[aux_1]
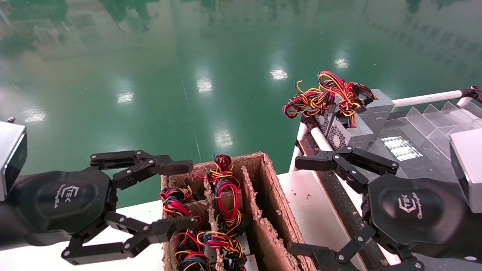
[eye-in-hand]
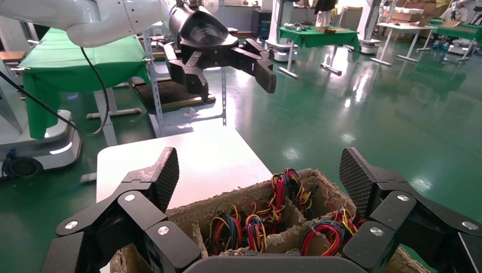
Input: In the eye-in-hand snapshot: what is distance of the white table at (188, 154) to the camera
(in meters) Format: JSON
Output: {"answer_m": 0.96}
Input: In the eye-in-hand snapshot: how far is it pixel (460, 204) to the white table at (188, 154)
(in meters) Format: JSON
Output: {"answer_m": 1.94}
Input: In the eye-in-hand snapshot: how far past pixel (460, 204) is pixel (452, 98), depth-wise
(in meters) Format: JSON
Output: {"answer_m": 1.74}
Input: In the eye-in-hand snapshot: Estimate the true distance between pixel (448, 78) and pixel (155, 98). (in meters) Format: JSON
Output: {"answer_m": 4.97}
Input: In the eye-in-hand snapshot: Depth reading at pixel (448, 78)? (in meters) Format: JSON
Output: {"answer_m": 4.24}
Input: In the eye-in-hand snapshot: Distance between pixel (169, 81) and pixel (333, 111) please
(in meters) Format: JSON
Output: {"answer_m": 1.82}
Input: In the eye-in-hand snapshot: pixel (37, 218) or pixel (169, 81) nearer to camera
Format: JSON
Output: {"answer": "pixel (37, 218)"}
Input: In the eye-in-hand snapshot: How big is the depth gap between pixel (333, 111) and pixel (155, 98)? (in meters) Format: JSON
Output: {"answer_m": 1.34}
